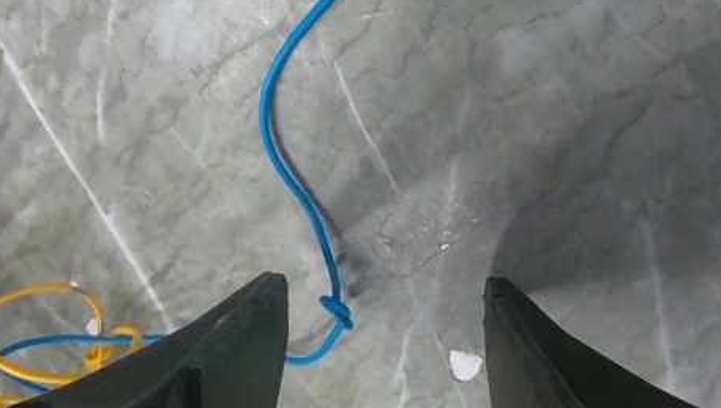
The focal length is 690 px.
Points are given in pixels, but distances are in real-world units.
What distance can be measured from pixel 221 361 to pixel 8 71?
4.03 inches

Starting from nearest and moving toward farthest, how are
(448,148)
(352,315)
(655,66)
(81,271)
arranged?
(655,66)
(448,148)
(352,315)
(81,271)

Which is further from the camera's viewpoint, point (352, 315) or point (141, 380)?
point (352, 315)

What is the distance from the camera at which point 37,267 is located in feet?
0.639

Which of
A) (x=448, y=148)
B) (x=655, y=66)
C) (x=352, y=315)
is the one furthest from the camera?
(x=352, y=315)

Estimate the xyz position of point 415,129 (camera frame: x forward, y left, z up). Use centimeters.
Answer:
(13.8, -1.1, 1.5)

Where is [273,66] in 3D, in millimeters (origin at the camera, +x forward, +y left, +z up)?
(139, 17, 28)

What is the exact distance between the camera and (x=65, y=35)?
0.152 metres

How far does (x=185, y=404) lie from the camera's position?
0.275 ft

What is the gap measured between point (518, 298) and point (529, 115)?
35 mm

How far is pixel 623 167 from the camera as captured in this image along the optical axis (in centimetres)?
12.9

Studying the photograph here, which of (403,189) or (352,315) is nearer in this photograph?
(403,189)

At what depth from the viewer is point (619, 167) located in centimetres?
12.9

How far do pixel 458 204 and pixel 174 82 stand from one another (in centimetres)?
6.6

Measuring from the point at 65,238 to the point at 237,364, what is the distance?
10.0cm

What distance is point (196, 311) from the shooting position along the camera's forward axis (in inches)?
7.31

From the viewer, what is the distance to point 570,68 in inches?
4.83

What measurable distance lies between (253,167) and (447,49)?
0.174 ft

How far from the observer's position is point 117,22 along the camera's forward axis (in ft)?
0.480

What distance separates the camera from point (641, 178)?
0.423 ft

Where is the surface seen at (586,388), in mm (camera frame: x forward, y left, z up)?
(81, -27, -22)

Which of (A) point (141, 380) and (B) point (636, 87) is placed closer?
(A) point (141, 380)

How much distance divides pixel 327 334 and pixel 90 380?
0.091m
